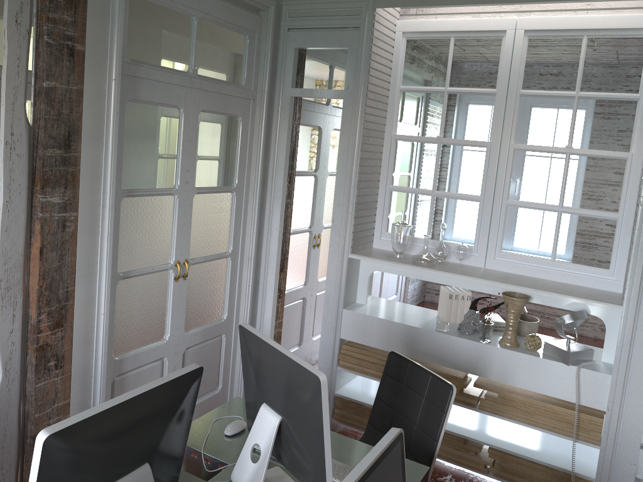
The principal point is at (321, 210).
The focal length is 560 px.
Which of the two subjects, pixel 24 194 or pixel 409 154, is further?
pixel 409 154

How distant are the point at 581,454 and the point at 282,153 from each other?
2436mm

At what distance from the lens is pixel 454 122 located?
3393 mm

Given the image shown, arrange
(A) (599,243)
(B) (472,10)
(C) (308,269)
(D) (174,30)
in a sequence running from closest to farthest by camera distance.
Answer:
1. (D) (174,30)
2. (A) (599,243)
3. (B) (472,10)
4. (C) (308,269)

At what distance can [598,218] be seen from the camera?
3.04m

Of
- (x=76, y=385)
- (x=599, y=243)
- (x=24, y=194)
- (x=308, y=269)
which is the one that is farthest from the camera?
(x=308, y=269)

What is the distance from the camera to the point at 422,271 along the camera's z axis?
3.17 m

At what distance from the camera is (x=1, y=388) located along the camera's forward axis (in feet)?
7.41

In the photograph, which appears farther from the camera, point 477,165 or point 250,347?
point 477,165

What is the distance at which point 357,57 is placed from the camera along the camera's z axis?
3.28 m

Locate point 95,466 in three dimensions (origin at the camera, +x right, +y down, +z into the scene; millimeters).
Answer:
(-504, 574, 1242)

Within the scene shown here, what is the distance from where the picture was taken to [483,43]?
10.8 ft

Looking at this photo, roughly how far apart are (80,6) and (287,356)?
1676mm

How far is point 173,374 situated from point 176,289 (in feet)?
5.55

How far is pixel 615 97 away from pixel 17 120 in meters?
2.87

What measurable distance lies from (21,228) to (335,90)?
189cm

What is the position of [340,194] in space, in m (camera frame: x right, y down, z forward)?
(0.12, -0.09, 3.39)

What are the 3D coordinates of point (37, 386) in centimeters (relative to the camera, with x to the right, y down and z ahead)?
(-120, 75, 236)

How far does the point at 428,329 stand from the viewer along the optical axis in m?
3.19

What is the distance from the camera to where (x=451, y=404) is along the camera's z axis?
2.27 meters

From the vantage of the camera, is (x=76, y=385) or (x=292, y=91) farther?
(x=292, y=91)

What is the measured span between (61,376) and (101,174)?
909 mm

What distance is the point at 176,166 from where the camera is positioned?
298 centimetres
